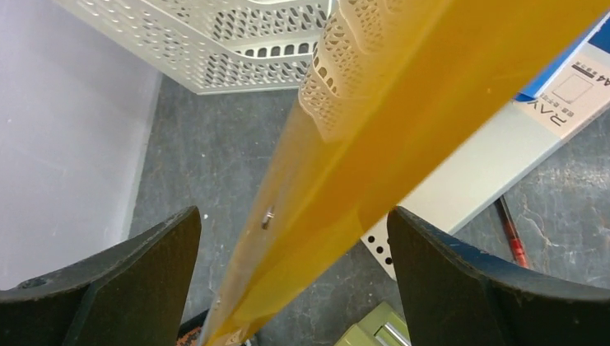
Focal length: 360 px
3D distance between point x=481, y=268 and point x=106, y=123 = 62 centimetres
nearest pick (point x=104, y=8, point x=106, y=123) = Point x=104, y=8
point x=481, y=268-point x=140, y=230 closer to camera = Point x=481, y=268
